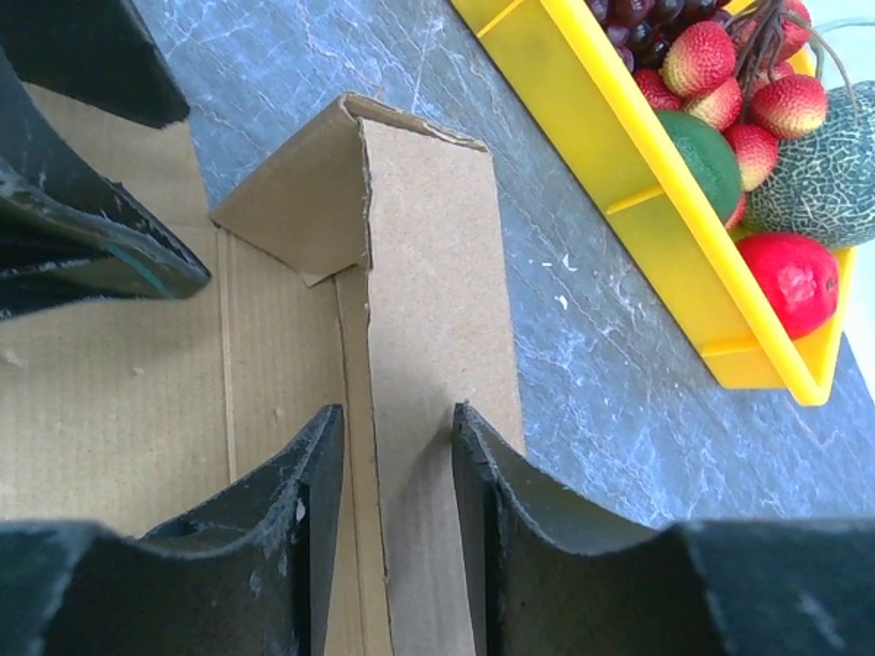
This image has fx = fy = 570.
> How far forward must the end effector still travel before its fingertips draw level with the cardboard at (113, 412)? In inches, please.
0.9 inches ahead.
> How much does the wrist need to advance for the fingertips to be even with the melon at (818, 193)? In inches, please.
9.2 inches.
> With respect to the gripper, is the yellow tray at (555, 54) located on the left or on the right?
Pretty sure it's right.
> Verify: TCP axis passes within 2 inches of the cardboard at (113, 412). Yes or no?
No
> The melon at (818, 193), relative to the gripper: left side or right side?
My answer: right.
> With 4.4 inches more along my pointing direction, would I still be short of the yellow tray at (555, 54)? Yes or no?
Yes
